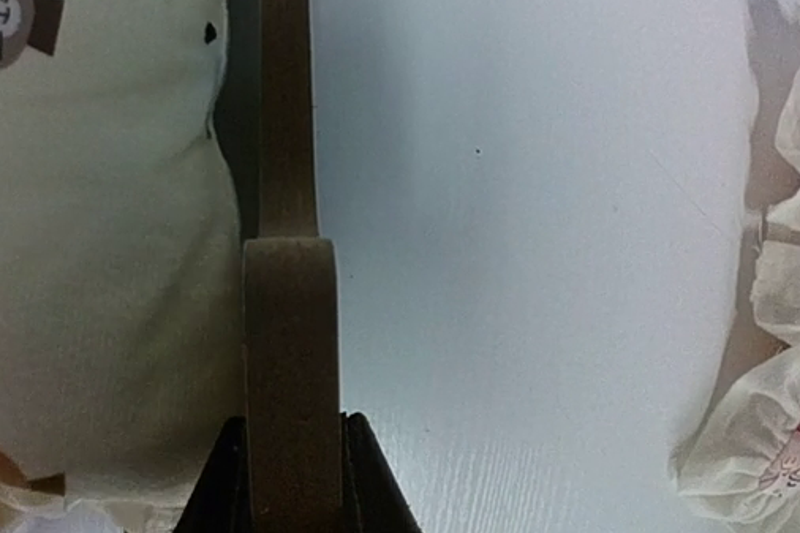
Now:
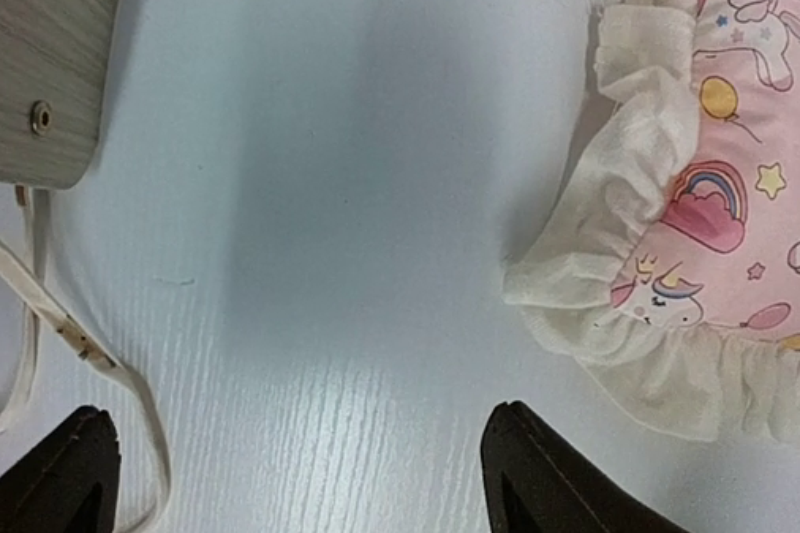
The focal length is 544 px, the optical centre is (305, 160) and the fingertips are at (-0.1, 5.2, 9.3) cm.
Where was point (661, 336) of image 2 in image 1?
[785, 501]
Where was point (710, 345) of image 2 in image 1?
out of view
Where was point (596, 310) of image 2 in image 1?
[746, 494]
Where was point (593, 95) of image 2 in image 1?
[745, 317]
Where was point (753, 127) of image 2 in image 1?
out of view
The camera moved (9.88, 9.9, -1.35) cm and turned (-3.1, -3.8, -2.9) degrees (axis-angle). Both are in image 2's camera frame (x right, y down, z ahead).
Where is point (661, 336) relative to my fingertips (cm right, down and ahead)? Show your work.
Same point in image 1: (785, 501)
Lens distortion: too large to triangulate
Estimated depth ≈ 15.1 cm
Right of the camera ≈ 12.1 cm
Down from the camera ≈ 6.0 cm
Offset = (right, down, depth) − fingertips = (12.1, 6.0, 15.1) − (-0.1, 5.2, 9.3) = (12.2, 0.8, 5.8) cm
Would closing now pinch that exact spot? no
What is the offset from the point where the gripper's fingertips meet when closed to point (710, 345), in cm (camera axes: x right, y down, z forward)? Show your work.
Same point in image 1: out of view, so can't triangulate
Estimated depth ≈ 14.3 cm
Right of the camera ≈ 13.9 cm
Down from the camera ≈ 6.3 cm
Offset = (right, down, depth) − fingertips = (13.9, 6.3, 14.3) − (-0.1, 5.2, 9.3) = (14.0, 1.1, 5.0) cm
Would closing now pinch that exact spot? no
